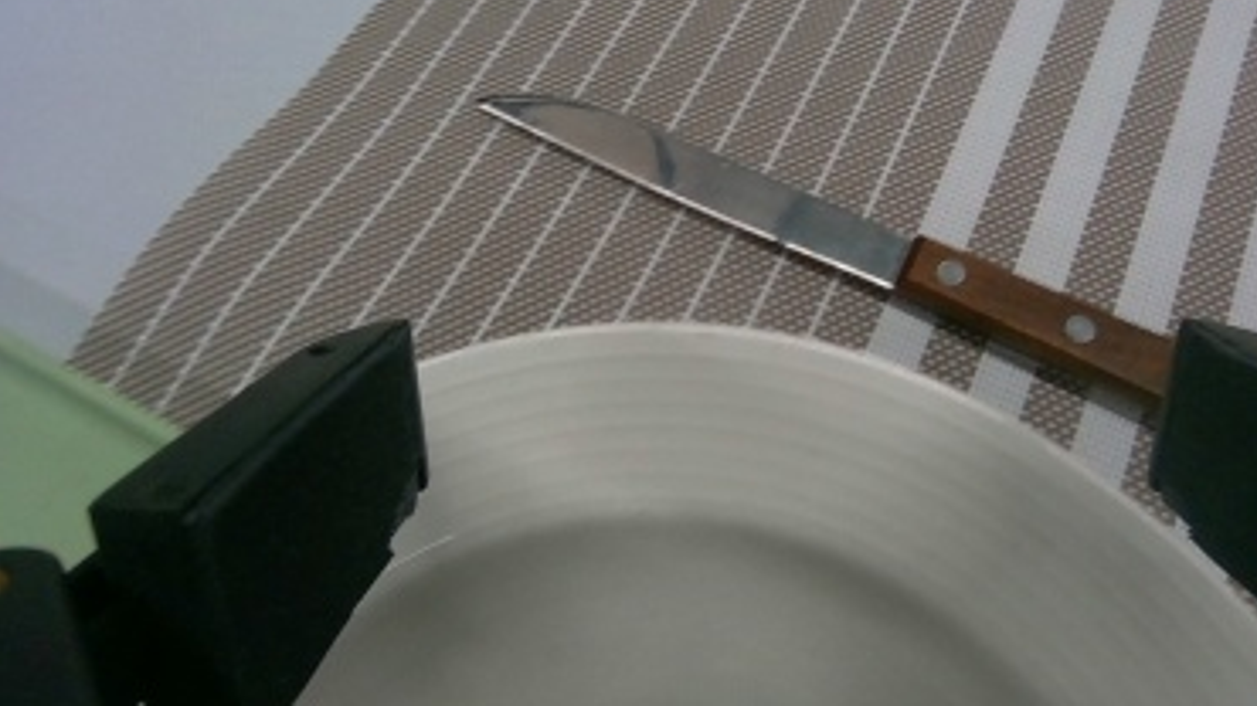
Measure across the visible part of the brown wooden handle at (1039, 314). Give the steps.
Actual size: about 1.3 cm
Edge pixels: (1025, 350), (1050, 290)
Apparent size = sqrt((1050 - 1025)^2 + (350 - 290)^2) = 65 px
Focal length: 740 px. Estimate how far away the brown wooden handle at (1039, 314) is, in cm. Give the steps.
Distance = focal length * actual size / apparent size = 740 * 1.3 / 65 = 14.8 cm
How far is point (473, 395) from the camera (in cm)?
11.8
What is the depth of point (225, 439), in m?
0.063
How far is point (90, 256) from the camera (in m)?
0.164
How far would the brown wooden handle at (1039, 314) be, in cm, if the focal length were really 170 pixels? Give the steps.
Distance = focal length * actual size / apparent size = 170 * 1.3 / 65 = 3.4 cm
